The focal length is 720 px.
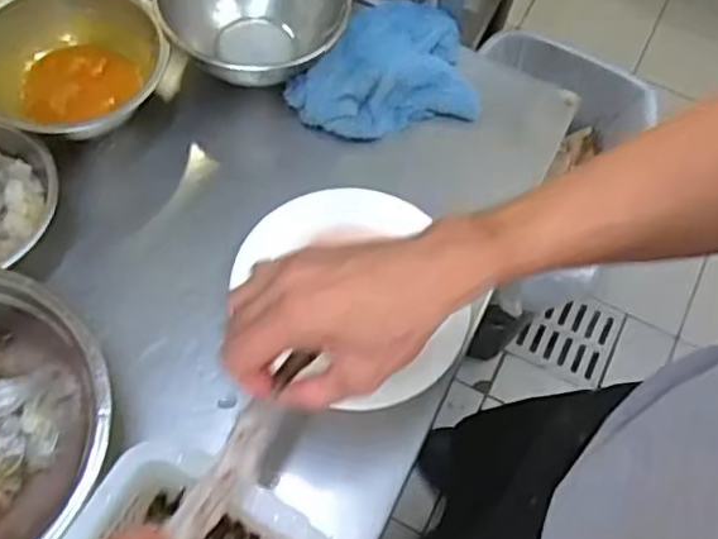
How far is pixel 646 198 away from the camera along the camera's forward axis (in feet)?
1.28

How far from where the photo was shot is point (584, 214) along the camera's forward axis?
39.3cm

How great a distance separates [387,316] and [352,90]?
0.33 metres

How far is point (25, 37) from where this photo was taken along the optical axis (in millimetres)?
649

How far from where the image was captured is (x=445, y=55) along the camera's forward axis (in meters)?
0.71

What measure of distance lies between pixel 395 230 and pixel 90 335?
0.878 feet

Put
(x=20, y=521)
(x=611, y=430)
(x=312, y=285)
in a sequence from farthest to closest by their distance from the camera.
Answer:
(x=20, y=521) > (x=611, y=430) > (x=312, y=285)

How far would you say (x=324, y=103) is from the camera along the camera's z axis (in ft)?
2.15

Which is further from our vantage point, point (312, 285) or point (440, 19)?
point (440, 19)

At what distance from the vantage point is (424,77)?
0.68 metres

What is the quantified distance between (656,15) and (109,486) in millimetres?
1969

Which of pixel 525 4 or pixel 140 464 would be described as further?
pixel 525 4

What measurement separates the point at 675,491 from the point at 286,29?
536 mm

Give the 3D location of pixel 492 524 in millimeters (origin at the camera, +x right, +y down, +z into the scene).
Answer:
(92, 176, 500)

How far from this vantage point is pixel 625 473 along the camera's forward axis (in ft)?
1.26

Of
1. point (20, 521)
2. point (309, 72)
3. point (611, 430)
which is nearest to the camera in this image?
point (611, 430)

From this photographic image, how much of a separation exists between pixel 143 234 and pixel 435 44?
330mm

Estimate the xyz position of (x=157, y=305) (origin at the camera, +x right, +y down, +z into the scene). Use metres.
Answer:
(-0.169, 0.030, 0.600)

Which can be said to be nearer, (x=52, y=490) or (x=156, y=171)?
(x=52, y=490)

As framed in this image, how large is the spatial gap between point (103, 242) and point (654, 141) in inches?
17.35

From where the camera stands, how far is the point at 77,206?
2.093ft

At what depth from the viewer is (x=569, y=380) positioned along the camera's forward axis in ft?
4.91

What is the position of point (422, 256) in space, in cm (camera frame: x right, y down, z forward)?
(3.4, -0.7, 39.2)
